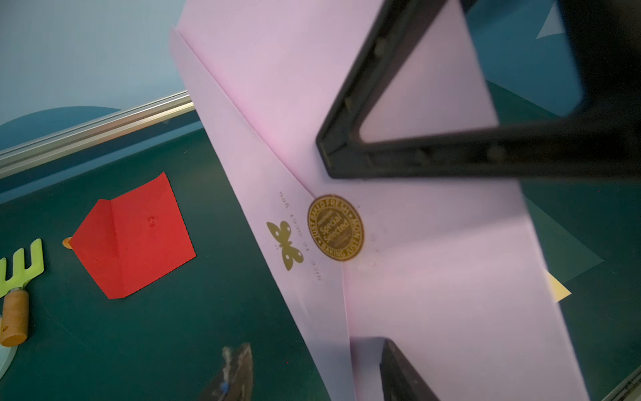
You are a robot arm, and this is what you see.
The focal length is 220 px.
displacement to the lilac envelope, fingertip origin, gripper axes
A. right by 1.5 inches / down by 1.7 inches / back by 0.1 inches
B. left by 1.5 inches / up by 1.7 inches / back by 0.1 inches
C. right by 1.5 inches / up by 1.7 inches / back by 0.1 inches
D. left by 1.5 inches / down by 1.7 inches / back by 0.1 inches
C
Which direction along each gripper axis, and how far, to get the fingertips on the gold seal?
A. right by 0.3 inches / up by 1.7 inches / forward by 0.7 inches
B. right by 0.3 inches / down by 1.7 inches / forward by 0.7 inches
A
